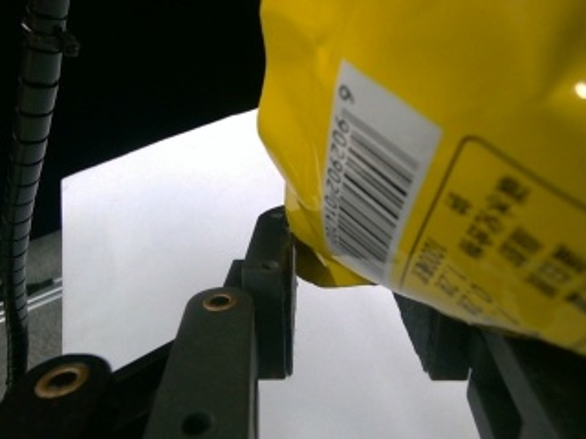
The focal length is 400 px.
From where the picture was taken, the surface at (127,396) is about 64 millimetres away.
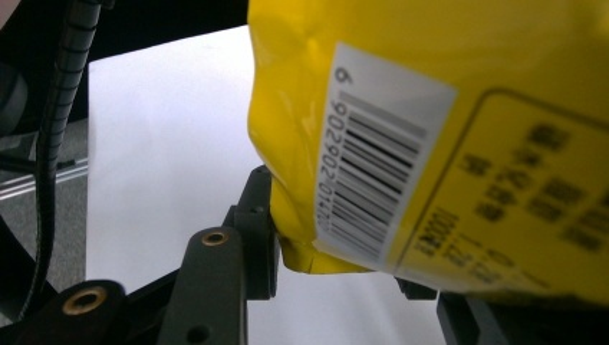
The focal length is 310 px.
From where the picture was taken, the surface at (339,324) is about 168 millimetres away.
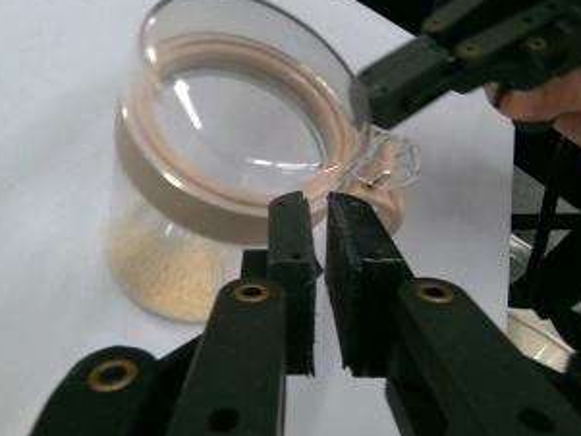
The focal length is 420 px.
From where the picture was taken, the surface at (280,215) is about 97 millimetres away.
